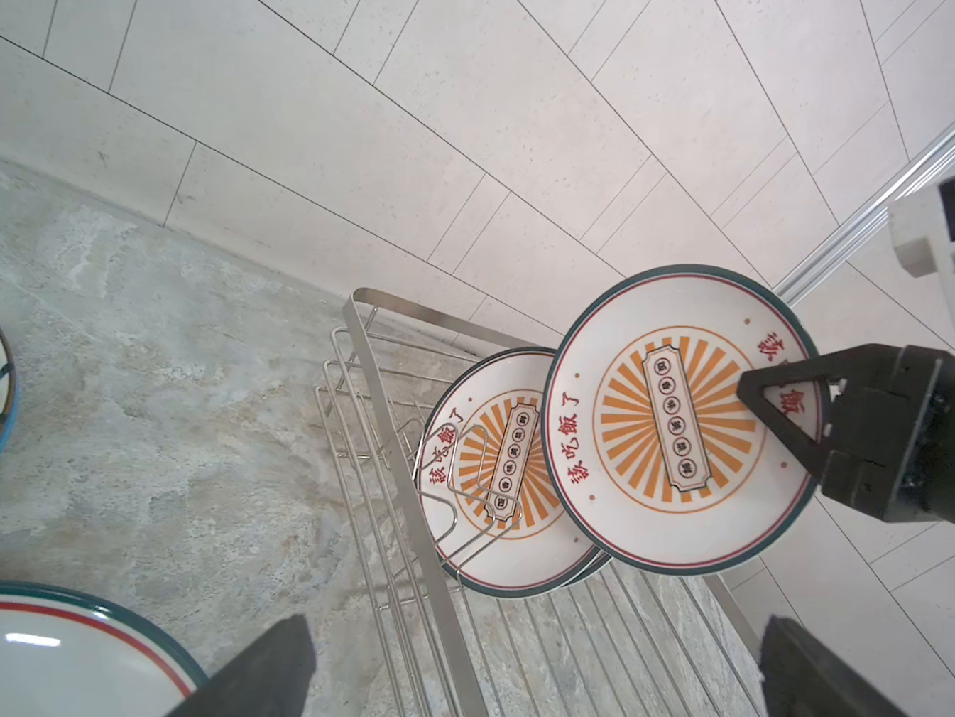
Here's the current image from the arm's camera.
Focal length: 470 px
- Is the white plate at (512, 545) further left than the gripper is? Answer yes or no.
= Yes
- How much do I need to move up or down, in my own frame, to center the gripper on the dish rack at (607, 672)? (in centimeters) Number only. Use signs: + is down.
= +33.2
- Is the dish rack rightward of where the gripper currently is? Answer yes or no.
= Yes
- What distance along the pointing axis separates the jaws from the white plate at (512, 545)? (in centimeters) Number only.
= 20.0
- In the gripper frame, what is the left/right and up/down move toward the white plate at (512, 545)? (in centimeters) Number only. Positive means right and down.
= [-1.3, +17.8]
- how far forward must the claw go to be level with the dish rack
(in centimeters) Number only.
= 20.8
